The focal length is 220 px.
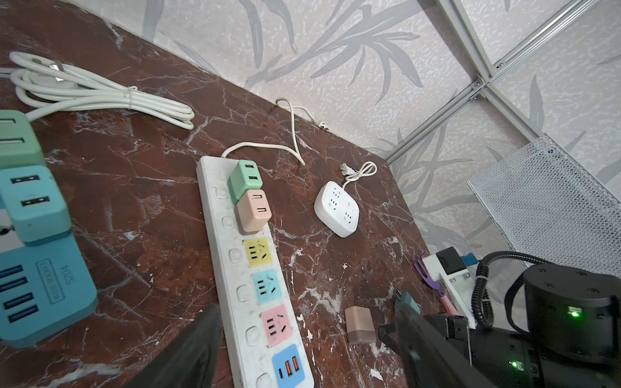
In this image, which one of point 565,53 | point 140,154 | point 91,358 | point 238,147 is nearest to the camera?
point 91,358

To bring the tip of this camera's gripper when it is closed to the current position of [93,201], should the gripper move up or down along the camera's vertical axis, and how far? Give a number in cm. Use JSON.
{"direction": "up", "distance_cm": 4.3}

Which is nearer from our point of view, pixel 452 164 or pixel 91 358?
pixel 91 358

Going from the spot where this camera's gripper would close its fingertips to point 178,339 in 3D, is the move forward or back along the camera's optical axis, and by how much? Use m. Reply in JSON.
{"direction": "back", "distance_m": 0.022}

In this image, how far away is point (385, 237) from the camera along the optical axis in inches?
22.14

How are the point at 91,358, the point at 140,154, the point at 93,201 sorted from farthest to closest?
the point at 140,154 > the point at 93,201 > the point at 91,358

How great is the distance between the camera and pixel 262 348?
233mm

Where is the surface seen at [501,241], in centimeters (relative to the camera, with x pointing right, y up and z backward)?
(53.2, -12.6, -60.2)

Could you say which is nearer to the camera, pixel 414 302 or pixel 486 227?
pixel 414 302

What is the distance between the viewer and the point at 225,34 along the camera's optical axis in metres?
0.458

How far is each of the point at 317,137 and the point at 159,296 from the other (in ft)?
1.623

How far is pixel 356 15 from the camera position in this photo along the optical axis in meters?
0.485

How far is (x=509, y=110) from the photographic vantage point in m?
0.619

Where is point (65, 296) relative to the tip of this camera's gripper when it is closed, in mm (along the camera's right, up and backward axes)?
(-188, -24, -74)

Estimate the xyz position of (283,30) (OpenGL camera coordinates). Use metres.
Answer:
(-0.056, 0.333, -0.476)

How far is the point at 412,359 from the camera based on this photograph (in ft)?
0.267

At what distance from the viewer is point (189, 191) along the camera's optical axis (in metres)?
0.305

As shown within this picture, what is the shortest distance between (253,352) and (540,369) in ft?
0.945

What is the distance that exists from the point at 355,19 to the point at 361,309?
56.1 centimetres

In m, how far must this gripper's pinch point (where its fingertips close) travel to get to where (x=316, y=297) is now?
0.271

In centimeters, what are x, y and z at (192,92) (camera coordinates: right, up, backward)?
(-21.9, 17.6, -40.8)

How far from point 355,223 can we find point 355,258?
67 millimetres

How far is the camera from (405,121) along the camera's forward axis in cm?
77.5

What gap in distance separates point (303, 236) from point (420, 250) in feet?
1.456

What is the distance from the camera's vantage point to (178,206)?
0.285 metres

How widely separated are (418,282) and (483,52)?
59.5cm

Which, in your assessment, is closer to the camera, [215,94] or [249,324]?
[249,324]
